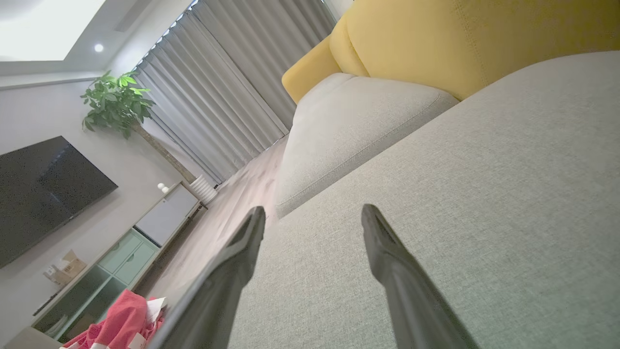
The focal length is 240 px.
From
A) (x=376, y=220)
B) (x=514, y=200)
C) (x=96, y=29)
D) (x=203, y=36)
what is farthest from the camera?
(x=203, y=36)

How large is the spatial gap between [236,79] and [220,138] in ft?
3.12

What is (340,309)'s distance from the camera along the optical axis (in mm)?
216

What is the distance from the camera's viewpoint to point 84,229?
2.13 meters

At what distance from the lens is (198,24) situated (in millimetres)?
3131

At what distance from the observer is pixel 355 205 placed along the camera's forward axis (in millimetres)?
325

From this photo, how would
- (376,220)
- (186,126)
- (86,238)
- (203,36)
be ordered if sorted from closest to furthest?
(376,220) → (86,238) → (203,36) → (186,126)

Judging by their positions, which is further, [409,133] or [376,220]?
[409,133]

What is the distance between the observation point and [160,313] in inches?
18.05

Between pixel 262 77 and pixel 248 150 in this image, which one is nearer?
pixel 262 77

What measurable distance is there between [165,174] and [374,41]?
3.32 metres

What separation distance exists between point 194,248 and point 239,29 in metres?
2.90

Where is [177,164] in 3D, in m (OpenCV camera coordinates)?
(-1.849, -0.411, 3.304)

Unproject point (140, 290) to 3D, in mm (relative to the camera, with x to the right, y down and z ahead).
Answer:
(-1614, 916, 2219)

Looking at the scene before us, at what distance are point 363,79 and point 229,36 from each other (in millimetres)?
2915

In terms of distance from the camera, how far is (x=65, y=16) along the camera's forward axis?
2046 millimetres

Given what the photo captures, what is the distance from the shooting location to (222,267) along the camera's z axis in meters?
0.08

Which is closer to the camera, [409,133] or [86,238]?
[409,133]

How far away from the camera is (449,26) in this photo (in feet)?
1.53

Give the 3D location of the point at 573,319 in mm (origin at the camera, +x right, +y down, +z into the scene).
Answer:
(145, 69, 123)

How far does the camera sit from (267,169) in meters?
2.70

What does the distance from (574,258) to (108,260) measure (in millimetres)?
2533

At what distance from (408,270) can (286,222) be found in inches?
14.78
